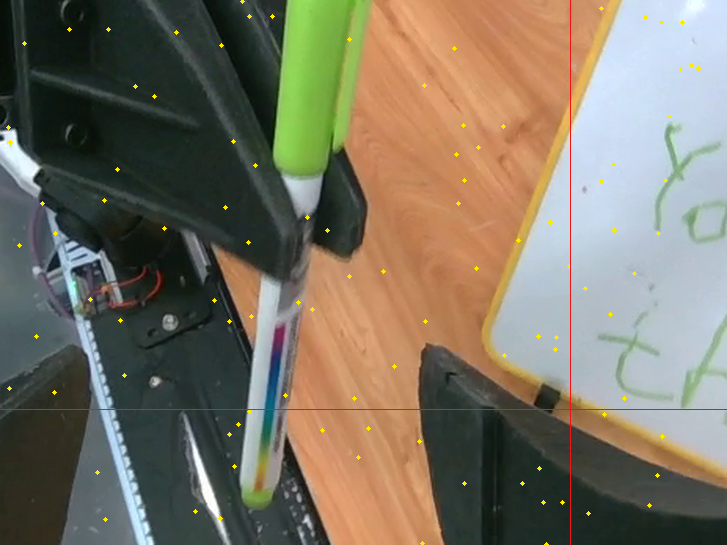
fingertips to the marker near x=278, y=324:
10 mm
